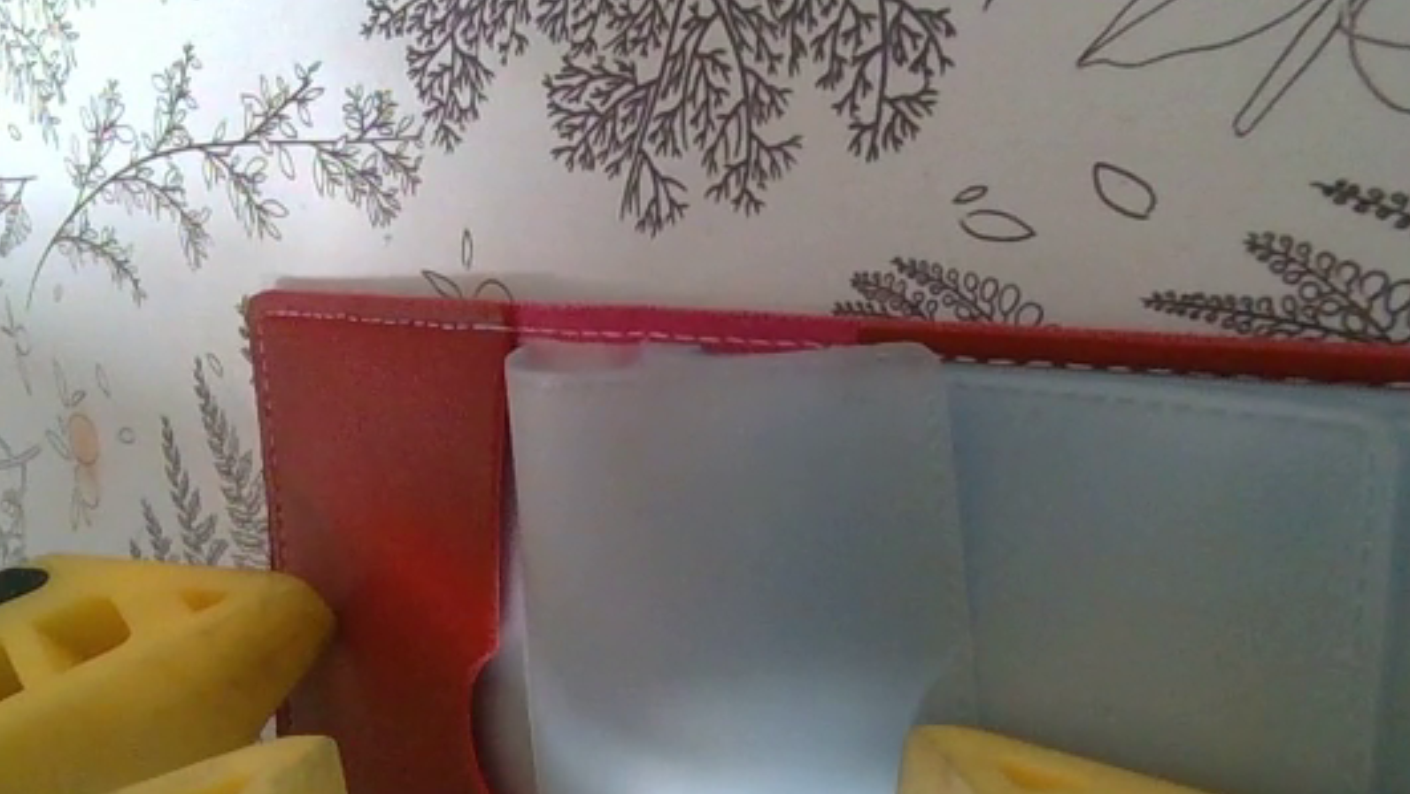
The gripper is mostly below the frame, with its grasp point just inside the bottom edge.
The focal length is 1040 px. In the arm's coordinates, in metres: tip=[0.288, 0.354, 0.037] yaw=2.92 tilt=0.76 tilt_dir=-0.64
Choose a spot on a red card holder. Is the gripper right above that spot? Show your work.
Red card holder: at (378, 386)
Going straight down, the gripper lands at: (716, 722)
Error right in the picture ≈ -0.058 m
Error up in the picture ≈ 0.028 m
Picture right, in the arm's axes = (cos(yaw), sin(yaw)) = (cos(2.92), sin(2.92)) = (-0.976, 0.220)
Picture up, in the arm's axes = (-sin(yaw), cos(yaw)) = (-0.220, -0.976)
Move = error right × picture right + error up × picture up = -0.058 × (-0.976, 0.220) + 0.028 × (-0.220, -0.976) = (0.050, -0.040) m
Target = tip + move = (0.288, 0.354) + (0.050, -0.040) = (0.338, 0.314) m
Distance to move = √(0.050² + (-0.040)²) = 0.064 m
Lined up (within 0.02 m)? 0.064 ≥ 0.02, so no
